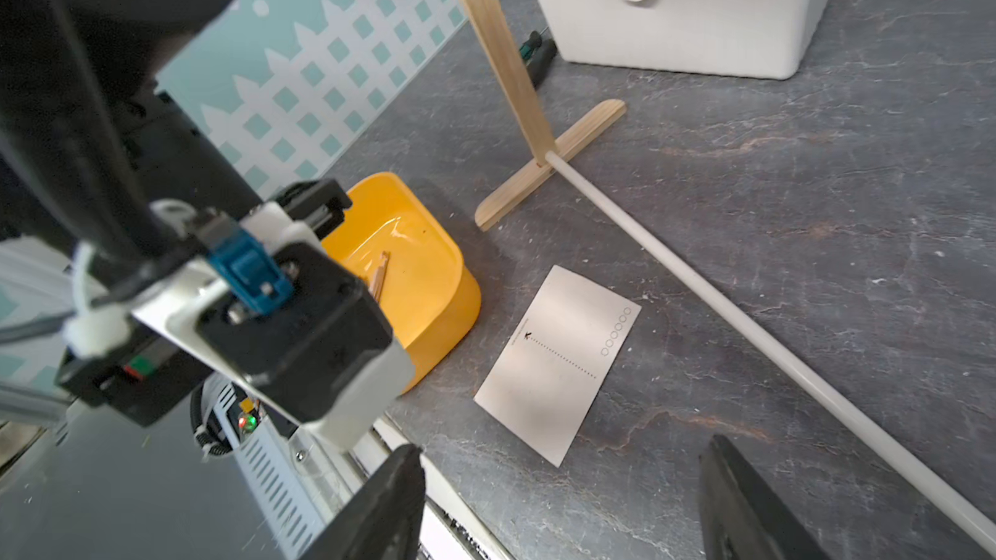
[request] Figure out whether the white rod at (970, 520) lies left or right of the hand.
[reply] right
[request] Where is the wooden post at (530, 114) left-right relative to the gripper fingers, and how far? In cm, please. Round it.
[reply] 3 centimeters to the left
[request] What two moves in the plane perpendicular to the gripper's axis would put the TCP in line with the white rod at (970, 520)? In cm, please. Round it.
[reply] 22 centimeters to the right; 14 centimeters down
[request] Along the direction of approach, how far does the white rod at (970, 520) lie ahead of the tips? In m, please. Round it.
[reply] 0.08 meters
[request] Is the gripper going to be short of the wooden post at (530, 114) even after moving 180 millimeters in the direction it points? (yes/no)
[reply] yes
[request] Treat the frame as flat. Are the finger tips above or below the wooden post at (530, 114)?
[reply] below
